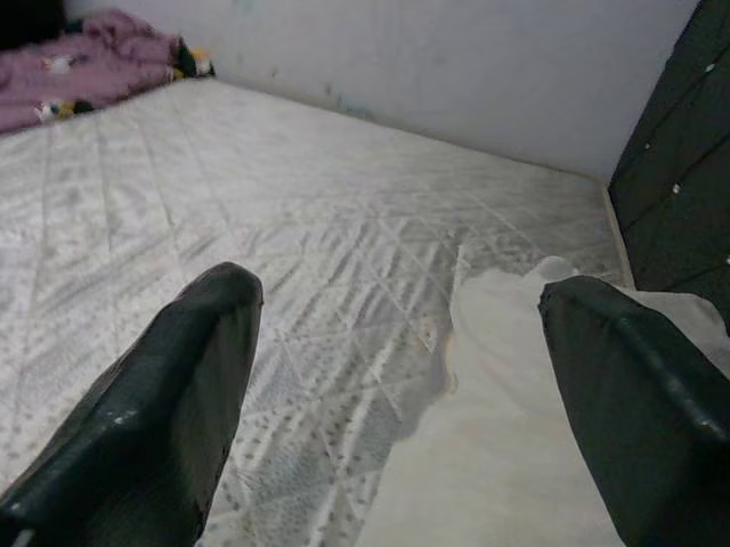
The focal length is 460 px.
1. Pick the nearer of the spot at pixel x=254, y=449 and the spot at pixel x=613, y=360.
the spot at pixel x=613, y=360
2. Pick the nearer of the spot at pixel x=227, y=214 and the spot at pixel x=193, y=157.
the spot at pixel x=227, y=214
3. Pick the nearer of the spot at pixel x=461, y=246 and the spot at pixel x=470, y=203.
the spot at pixel x=461, y=246
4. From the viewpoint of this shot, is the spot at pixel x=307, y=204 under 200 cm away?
yes
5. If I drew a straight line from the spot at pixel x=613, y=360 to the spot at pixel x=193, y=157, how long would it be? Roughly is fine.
109 cm
